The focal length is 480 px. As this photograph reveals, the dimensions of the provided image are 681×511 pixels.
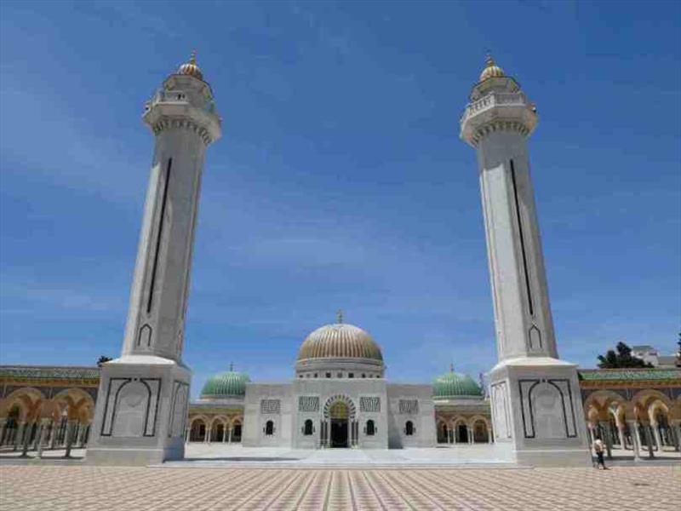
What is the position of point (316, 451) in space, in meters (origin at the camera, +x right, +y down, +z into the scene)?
(-1.52, 12.26, 30.00)

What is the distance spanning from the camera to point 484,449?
34281mm

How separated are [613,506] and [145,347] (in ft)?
54.4

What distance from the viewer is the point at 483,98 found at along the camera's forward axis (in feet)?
74.2

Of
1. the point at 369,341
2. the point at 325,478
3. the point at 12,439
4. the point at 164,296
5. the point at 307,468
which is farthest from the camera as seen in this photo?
the point at 369,341

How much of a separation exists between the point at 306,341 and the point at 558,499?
3721cm

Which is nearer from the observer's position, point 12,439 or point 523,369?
point 523,369

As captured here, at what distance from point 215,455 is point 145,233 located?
467 inches

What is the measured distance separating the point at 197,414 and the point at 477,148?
124ft

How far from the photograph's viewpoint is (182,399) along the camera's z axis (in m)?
20.2

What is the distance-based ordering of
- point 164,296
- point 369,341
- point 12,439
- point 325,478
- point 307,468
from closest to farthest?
point 325,478, point 307,468, point 164,296, point 12,439, point 369,341

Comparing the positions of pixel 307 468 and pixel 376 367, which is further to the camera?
pixel 376 367

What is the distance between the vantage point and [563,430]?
58.6 ft

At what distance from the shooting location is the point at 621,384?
20969mm

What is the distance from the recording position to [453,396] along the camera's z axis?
52875 mm

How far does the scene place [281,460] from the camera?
20.2m

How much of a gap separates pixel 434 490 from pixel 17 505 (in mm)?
8153

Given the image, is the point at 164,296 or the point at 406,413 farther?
the point at 406,413

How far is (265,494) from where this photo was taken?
33.5 feet

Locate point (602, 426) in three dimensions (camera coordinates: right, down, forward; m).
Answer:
(12.96, 8.45, 23.77)

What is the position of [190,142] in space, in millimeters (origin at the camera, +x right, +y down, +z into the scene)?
(-7039, -5284, 22484)

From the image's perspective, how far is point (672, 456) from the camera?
77.5 feet

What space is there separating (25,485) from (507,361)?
637 inches
